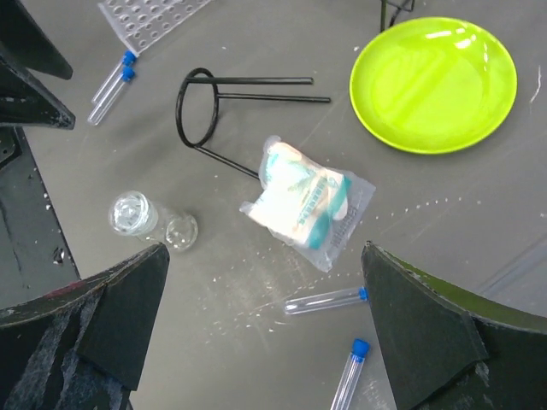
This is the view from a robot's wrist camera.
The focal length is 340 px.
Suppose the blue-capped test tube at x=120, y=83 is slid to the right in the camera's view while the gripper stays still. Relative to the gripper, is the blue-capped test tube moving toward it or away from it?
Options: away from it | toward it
toward it
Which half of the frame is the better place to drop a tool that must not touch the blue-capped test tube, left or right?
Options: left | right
right
